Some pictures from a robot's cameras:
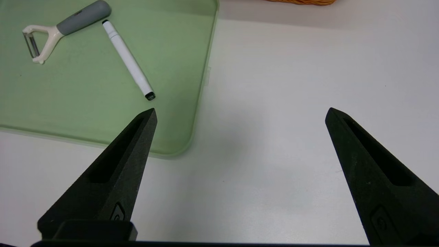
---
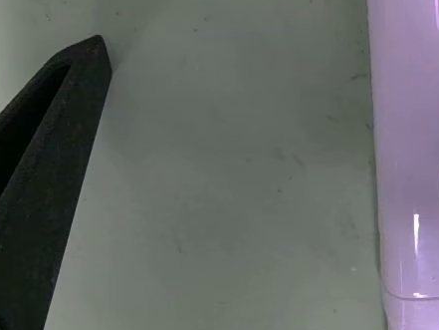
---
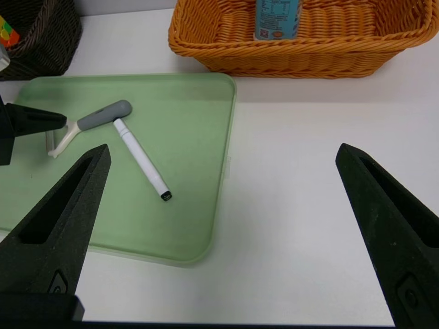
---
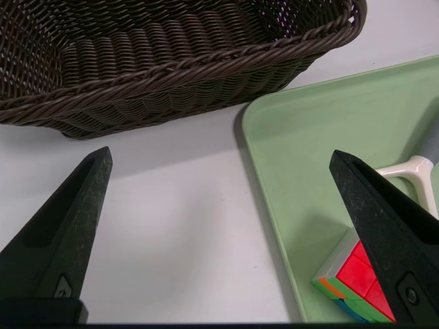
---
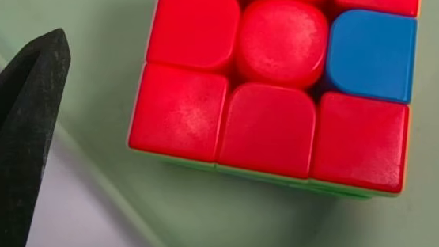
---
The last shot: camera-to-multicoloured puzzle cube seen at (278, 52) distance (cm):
10.3
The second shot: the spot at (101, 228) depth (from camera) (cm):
12.9
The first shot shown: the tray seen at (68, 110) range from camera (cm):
32.4
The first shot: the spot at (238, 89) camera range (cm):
31.7
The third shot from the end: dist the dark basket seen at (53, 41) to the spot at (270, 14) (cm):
34.5
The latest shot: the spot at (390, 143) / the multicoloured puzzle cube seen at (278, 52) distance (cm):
2.8
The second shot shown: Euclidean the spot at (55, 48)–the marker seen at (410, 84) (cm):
6.0
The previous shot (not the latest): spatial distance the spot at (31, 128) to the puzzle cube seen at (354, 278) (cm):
32.5
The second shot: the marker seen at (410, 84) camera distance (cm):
9.9
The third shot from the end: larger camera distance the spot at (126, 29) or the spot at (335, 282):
spot at (126, 29)
